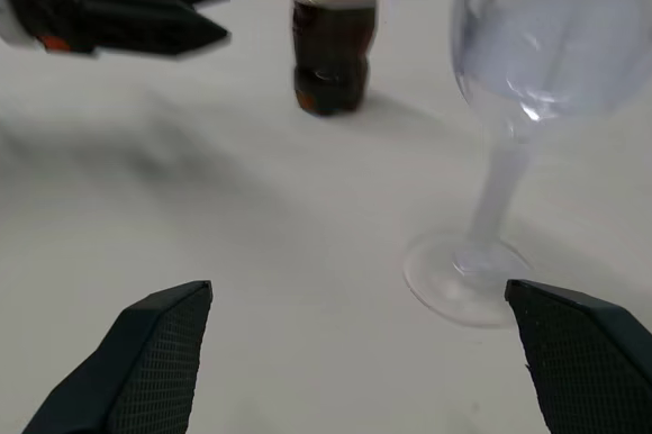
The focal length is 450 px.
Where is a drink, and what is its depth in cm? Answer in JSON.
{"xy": [334, 24], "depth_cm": 31.6}
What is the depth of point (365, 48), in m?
0.342
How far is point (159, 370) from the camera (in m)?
0.071
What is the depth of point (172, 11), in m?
0.217
